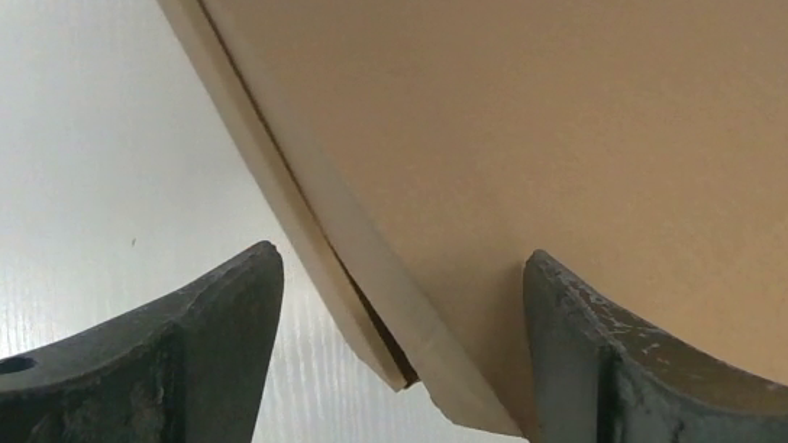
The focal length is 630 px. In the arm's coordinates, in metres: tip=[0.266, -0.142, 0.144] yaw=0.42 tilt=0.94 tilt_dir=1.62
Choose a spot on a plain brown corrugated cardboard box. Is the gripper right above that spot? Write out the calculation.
Plain brown corrugated cardboard box: pixel (597, 45)
Spot straight below the gripper: (389, 249)
Offset right in the image ≈ 0.069 m
Offset up in the image ≈ 0.058 m
Image right, in the arm's axes = (cos(yaw), sin(yaw)) = (cos(0.42), sin(0.42)) = (0.913, 0.408)
Image up, in the arm's axes = (-sin(yaw), cos(yaw)) = (-0.408, 0.913)
Move = offset right × image right + offset up × image up = 0.069 × (0.913, 0.408) + 0.058 × (-0.408, 0.913) = (0.039, 0.081) m
New position = tip + move = (0.266, -0.142) + (0.039, 0.081) = (0.305, -0.061) m
Length of the move = √(0.039² + 0.081²) = 0.090 m
Lined up (within 0.02 m)? 0.090 ≥ 0.02, so no
